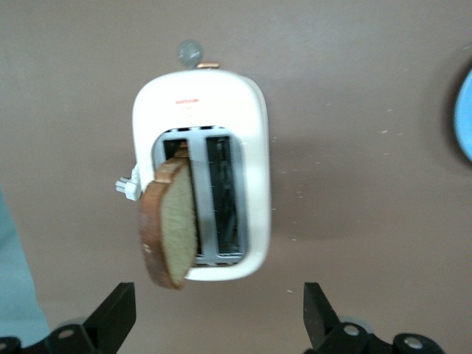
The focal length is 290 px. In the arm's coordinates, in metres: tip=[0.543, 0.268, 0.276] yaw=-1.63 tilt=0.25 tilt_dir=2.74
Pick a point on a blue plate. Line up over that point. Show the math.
Blue plate: at (459, 117)
Spot straight below the gripper: (238, 202)
Offset right in the image ≈ 0.287 m
Offset up in the image ≈ 0.065 m
Image right, in the arm's axes = (cos(yaw), sin(yaw)) = (cos(-1.63), sin(-1.63)) = (-0.059, -0.998)
Image up, in the arm's axes = (-sin(yaw), cos(yaw)) = (0.998, -0.059)
Move = offset right × image right + offset up × image up = 0.287 × (-0.059, -0.998) + 0.065 × (0.998, -0.059) = (0.048, -0.290) m
Goal = tip + move = (0.543, 0.268) + (0.048, -0.290) = (0.591, -0.022) m
Length of the move = √(0.048² + (-0.290)²) = 0.294 m
Lined up to begin with (within 0.02 m)? 0.294 ≥ 0.02, so no
